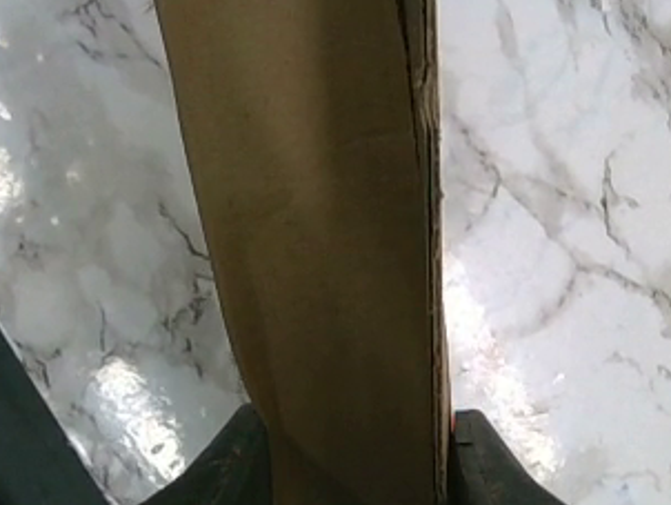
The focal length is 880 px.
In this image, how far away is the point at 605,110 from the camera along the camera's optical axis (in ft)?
0.940

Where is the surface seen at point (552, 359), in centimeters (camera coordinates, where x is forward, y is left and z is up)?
(29.3, -7.4, -3.7)

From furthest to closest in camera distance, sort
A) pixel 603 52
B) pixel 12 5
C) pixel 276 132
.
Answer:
pixel 603 52 → pixel 12 5 → pixel 276 132

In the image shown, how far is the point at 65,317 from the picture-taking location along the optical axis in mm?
274

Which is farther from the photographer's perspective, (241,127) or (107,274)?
(107,274)

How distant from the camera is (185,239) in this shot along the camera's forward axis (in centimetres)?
27.5

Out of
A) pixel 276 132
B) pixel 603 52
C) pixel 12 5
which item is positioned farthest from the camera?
pixel 603 52

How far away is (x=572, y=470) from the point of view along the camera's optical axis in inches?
11.75

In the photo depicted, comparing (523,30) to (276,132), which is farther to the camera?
(523,30)

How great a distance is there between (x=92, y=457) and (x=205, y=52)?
0.197m

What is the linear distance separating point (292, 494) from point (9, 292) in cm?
17.4

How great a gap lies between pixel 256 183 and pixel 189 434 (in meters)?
0.179

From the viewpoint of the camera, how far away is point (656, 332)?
0.297 metres

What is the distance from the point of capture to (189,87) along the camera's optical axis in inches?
4.59

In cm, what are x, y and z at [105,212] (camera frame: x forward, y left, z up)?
(27.2, 6.9, 1.2)

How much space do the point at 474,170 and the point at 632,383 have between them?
0.094 metres

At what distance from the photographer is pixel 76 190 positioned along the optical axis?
271mm

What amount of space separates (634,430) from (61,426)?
193mm

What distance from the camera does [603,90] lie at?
28.6 centimetres

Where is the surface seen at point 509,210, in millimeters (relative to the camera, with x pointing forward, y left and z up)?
(286, -58, 14)

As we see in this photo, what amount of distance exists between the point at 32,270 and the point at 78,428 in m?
0.051

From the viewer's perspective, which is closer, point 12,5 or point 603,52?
point 12,5

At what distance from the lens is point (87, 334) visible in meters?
0.275
